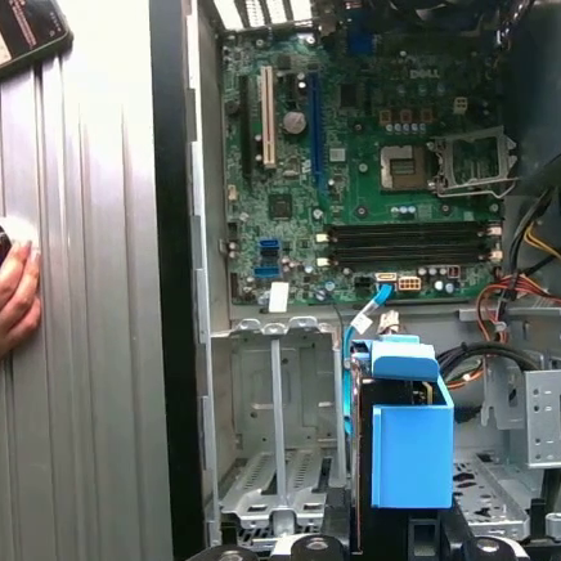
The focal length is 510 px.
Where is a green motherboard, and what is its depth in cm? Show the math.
Location: (368, 144)
Endpoints: (226, 170), (512, 163)
Size in pixels = √((512 − 226)² + (170 − 163)²) = 286 px
Physical size ≈ 24.7 cm
Distance from the camera = focal length × physical size ÷ size in pixels = 510 × 24.7 ÷ 286 = 44.0 cm
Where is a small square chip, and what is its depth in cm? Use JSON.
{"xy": [279, 200], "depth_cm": 44.9}
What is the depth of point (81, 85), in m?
0.466
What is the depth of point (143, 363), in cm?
47.1
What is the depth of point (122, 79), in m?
0.467
